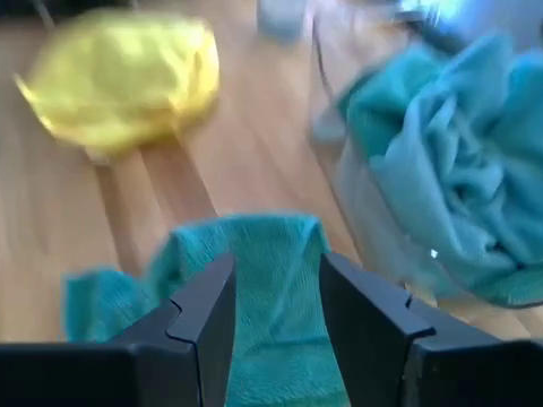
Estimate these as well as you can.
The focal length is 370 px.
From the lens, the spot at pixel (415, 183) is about 9.3 in away.
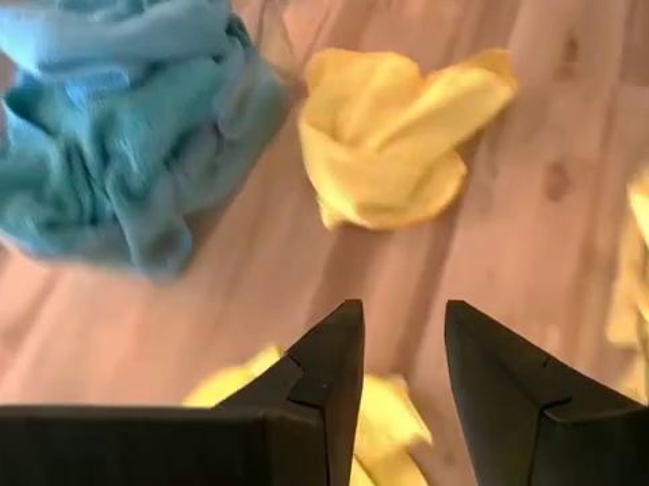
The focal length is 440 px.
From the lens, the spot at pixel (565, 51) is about 13.9 in away.
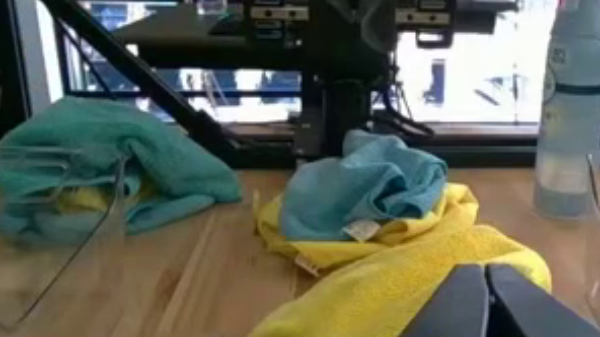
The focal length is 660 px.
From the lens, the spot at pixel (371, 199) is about 21.0 in away.
